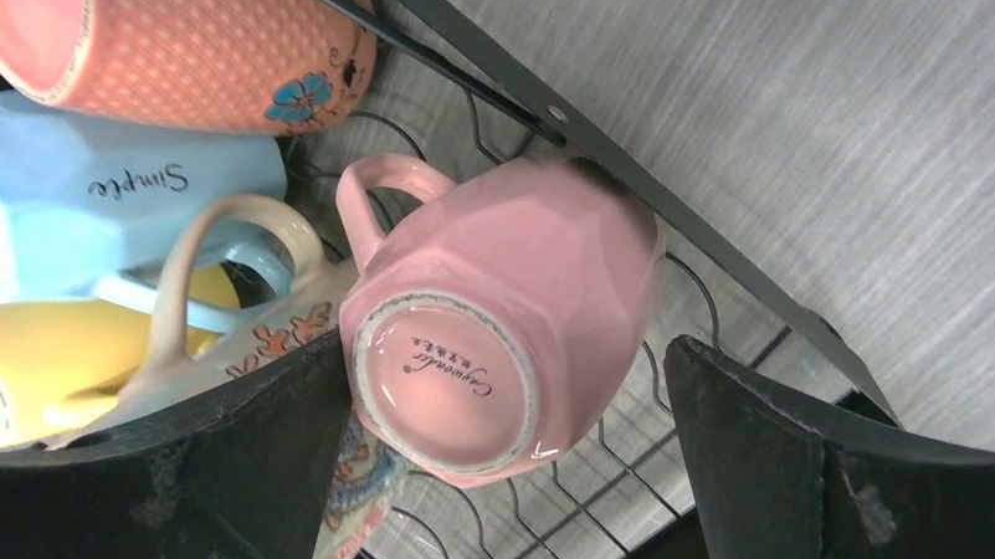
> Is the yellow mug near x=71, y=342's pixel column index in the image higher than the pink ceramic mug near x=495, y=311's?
no
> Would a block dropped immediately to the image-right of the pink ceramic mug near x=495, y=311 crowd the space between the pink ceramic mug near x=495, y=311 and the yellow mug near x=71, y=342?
no
